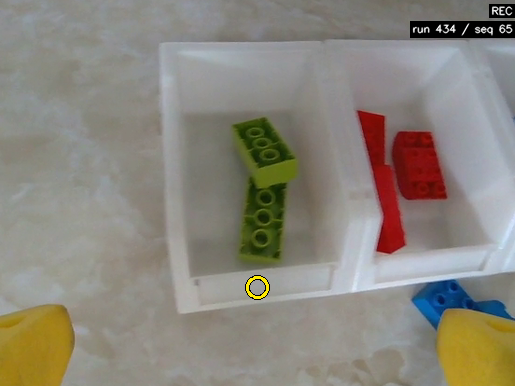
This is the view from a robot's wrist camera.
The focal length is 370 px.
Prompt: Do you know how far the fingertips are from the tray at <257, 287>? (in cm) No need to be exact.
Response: About 15 centimeters.

